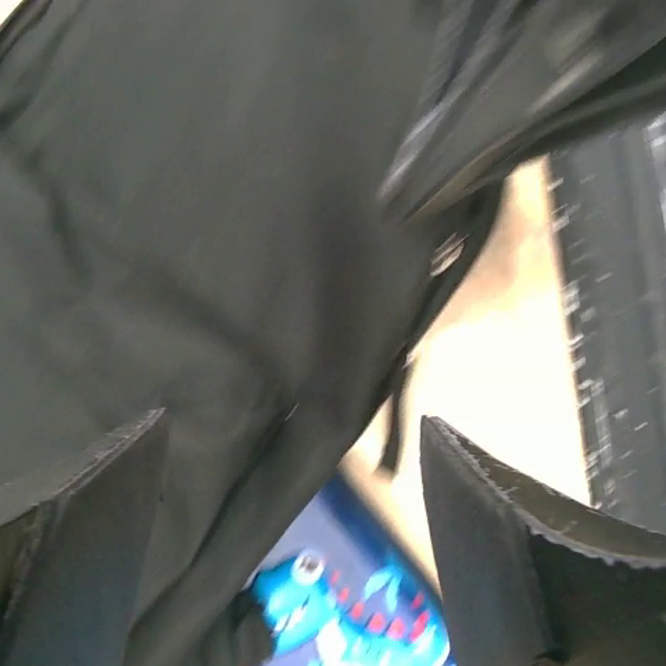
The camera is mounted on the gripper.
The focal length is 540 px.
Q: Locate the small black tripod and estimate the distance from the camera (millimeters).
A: This photo doesn't show any small black tripod.
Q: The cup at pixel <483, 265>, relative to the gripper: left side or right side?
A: I'd need a view that shows the cup, and this one doesn't.
Q: How distant is the blue pencil case at pixel <343, 611> from the gripper fingertips?
A: Approximately 158 millimeters.
